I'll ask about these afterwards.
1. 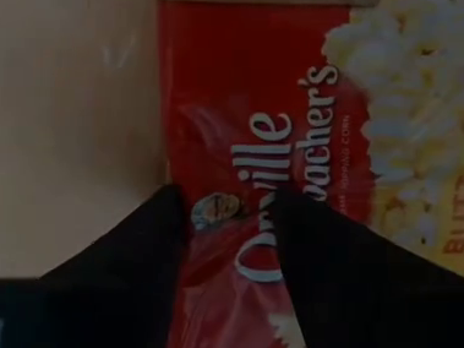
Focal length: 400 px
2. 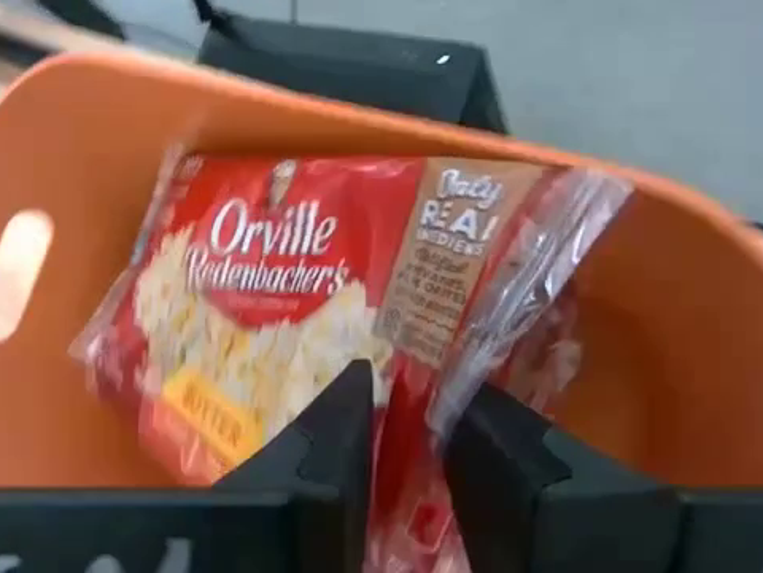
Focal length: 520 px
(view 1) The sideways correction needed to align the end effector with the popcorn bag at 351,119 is 1.1 in to the right.
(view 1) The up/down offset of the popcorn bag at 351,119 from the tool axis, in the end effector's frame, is 1.0 in up.
